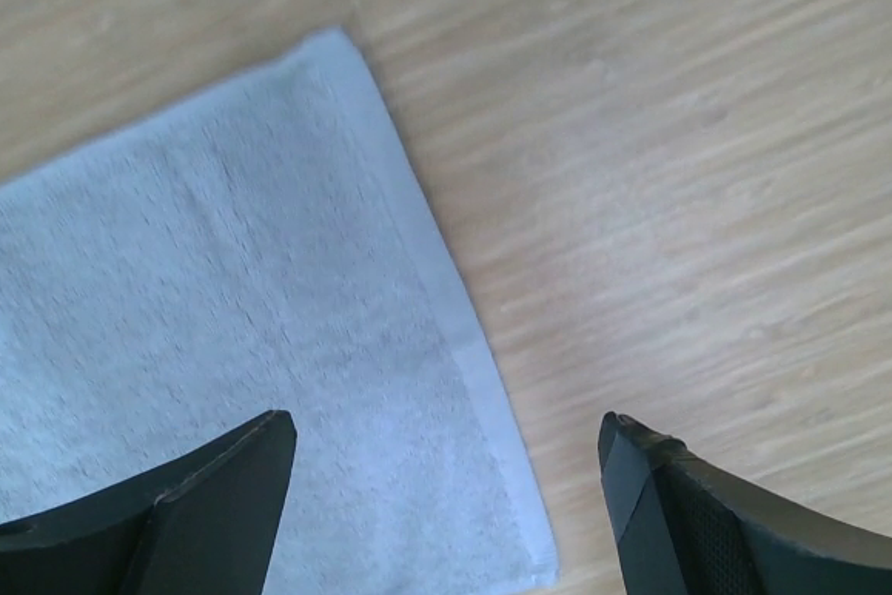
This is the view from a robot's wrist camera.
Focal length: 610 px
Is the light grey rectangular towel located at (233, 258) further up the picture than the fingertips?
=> Yes.
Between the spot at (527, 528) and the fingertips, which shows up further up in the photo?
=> The fingertips are further up in the photo.
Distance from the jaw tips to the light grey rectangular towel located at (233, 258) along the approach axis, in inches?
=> Approx. 3.9 in.
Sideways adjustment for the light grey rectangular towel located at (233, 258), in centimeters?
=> About 8.5 cm left.
